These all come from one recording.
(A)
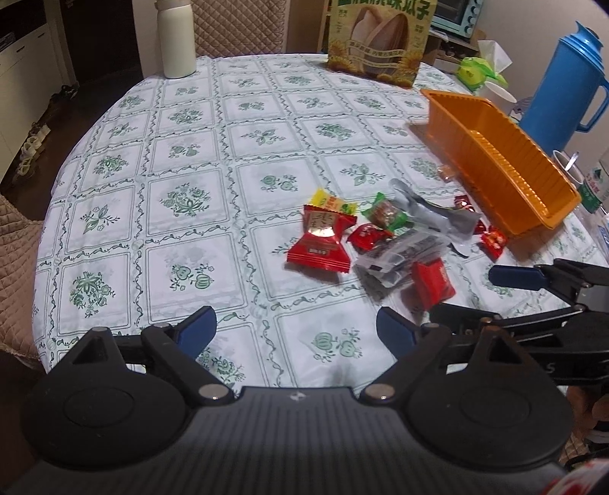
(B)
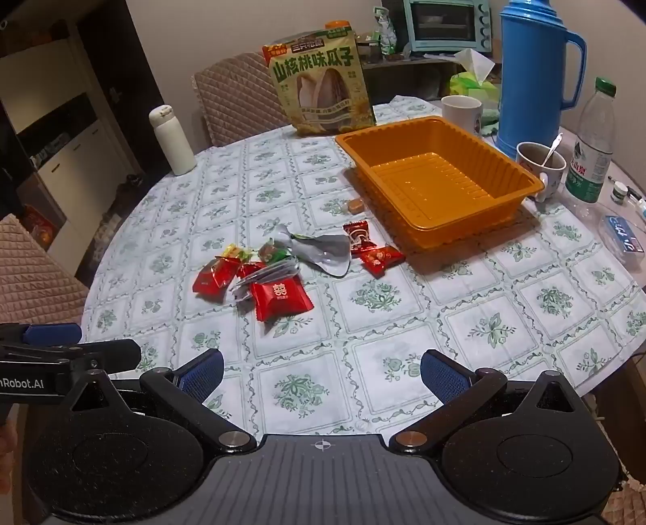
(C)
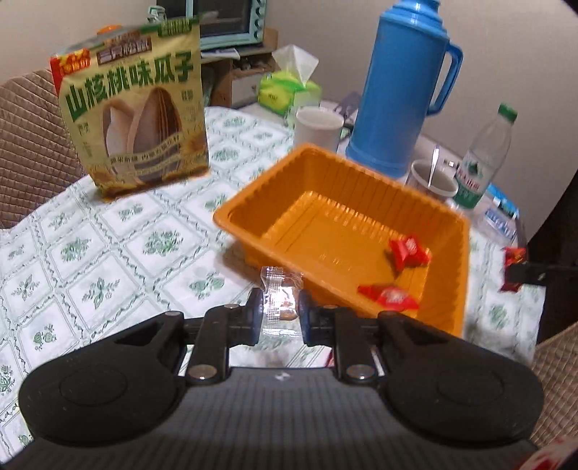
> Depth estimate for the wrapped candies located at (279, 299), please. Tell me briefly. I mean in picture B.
Close to 31.9 centimeters.
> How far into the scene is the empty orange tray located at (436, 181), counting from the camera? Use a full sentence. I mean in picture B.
The camera is 44.2 centimeters from the empty orange tray located at (436, 181).
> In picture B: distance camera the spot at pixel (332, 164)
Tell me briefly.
The spot at pixel (332, 164) sits about 53.8 centimeters away.
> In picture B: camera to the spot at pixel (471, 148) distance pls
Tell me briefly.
Close to 41.1 centimeters.
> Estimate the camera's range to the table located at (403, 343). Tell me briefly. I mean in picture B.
It's about 28.6 centimeters away.
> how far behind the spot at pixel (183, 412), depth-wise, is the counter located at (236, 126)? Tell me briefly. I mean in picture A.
Estimated 30.4 centimeters.
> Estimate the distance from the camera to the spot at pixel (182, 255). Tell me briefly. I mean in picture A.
23.9 centimeters.
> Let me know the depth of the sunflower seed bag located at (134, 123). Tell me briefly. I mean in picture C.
It's 29.3 centimeters away.
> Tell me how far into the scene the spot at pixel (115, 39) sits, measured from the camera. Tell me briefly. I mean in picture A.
The spot at pixel (115, 39) sits about 171.1 centimeters away.
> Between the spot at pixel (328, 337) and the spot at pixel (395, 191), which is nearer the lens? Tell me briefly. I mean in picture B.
The spot at pixel (328, 337) is the nearer one.
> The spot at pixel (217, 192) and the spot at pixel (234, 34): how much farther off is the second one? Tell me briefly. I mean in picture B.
The spot at pixel (234, 34) sits 45.5 centimeters further back.
